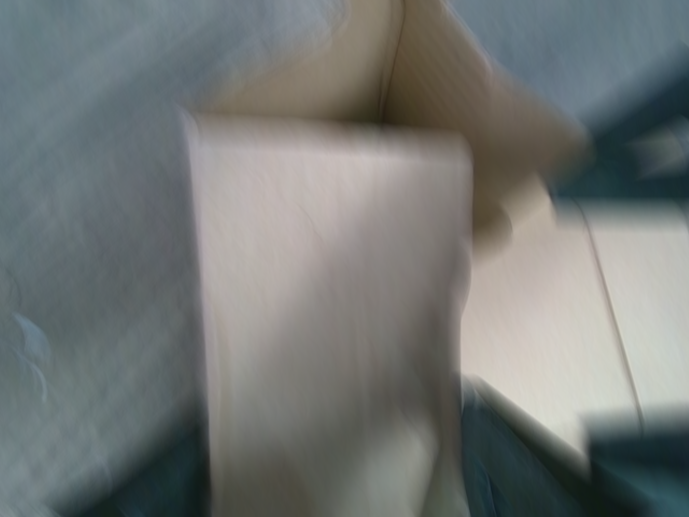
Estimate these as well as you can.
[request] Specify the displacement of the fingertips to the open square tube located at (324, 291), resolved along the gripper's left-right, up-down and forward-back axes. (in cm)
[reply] Roughly 0.5 centimeters left, 3.3 centimeters up and 0.2 centimeters back.
